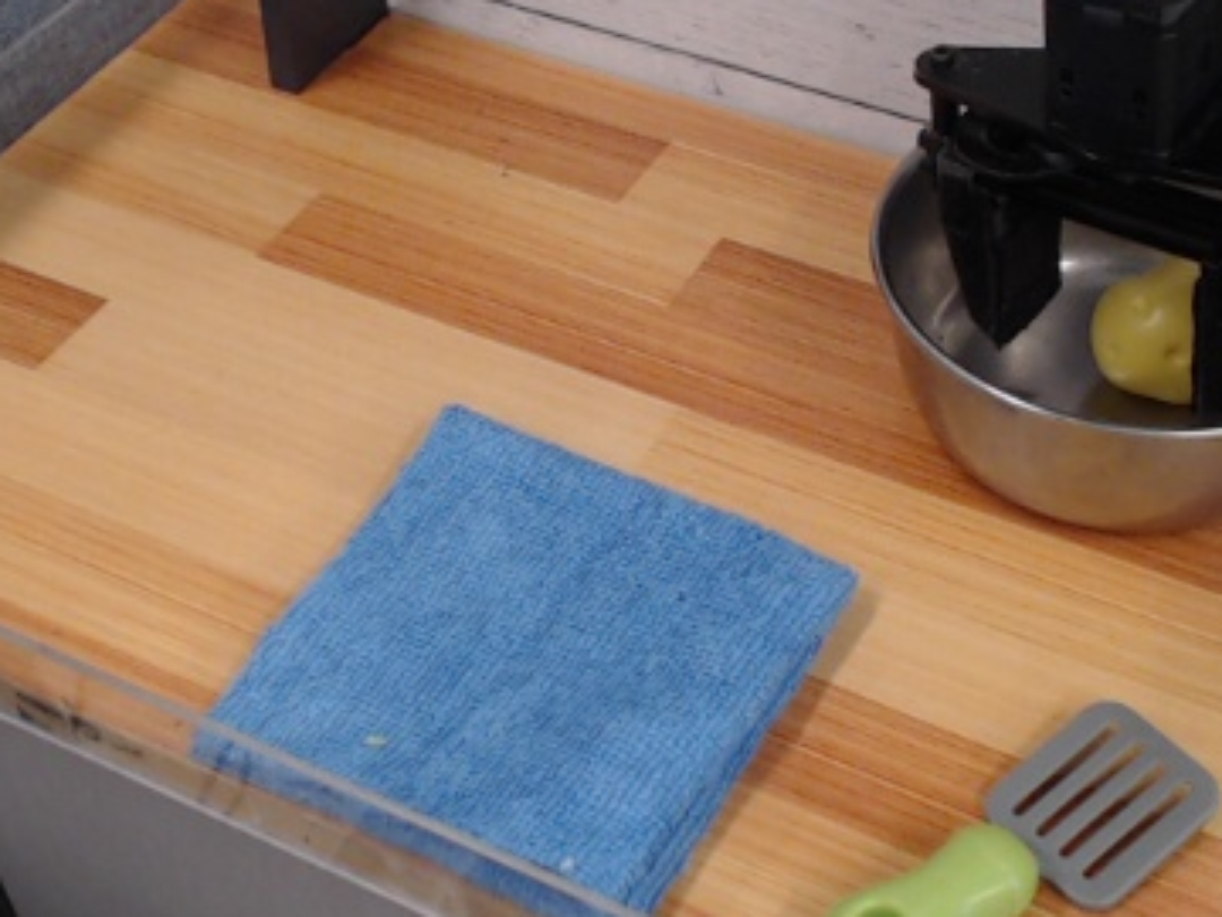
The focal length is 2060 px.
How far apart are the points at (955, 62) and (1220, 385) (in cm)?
9.0
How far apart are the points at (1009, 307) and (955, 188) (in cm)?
3.8
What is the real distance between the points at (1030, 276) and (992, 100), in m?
0.06
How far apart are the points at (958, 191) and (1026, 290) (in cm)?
4.0
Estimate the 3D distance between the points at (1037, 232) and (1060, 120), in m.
0.05
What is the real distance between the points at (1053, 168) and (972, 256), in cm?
2.8
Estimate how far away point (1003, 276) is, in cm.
46.9
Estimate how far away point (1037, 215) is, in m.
0.47
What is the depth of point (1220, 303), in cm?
42.4
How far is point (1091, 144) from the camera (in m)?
0.42
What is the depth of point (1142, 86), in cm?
40.5
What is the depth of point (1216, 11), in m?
0.41
